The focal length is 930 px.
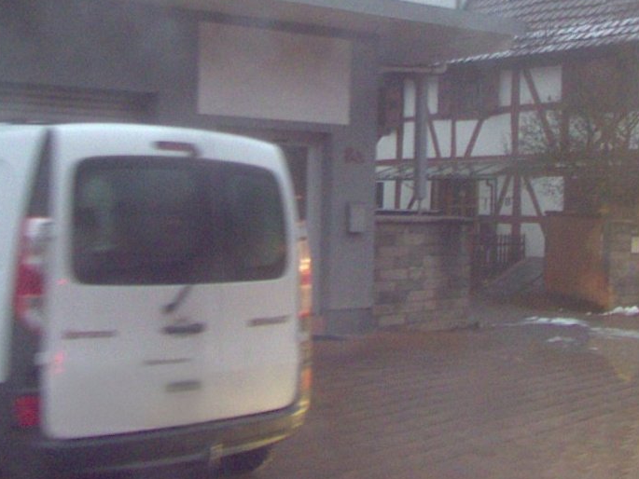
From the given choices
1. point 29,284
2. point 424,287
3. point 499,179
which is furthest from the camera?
point 499,179

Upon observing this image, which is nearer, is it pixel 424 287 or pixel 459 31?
pixel 459 31

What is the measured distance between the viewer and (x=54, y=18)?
8342 mm

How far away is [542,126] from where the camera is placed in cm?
1676

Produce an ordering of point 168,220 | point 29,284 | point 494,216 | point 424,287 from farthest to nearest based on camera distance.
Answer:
point 494,216, point 424,287, point 168,220, point 29,284

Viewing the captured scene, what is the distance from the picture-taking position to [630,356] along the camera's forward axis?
1029 centimetres

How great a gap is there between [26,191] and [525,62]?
1732cm

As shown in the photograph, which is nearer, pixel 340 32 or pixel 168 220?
pixel 168 220

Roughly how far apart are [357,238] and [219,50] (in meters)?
2.59

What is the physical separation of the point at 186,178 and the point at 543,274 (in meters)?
15.4

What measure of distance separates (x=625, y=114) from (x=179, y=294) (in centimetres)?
1328

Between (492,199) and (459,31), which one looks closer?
(459,31)

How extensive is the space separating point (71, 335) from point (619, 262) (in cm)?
1274

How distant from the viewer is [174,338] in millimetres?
4048

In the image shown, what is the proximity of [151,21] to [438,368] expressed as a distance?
4.17 meters

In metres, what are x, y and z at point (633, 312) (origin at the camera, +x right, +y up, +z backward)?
(4.72, -1.07, -14.70)

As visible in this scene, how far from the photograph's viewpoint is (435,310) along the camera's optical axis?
11.6 m

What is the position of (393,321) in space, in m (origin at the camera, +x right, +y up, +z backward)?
(0.84, -0.94, -11.08)

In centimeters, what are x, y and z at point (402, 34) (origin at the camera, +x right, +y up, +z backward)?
(94, 229, -1093)

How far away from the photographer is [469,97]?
21040 millimetres

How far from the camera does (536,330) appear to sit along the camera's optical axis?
12078 millimetres

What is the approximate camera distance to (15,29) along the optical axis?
8.10 m

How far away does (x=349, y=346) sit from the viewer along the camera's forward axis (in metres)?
9.26
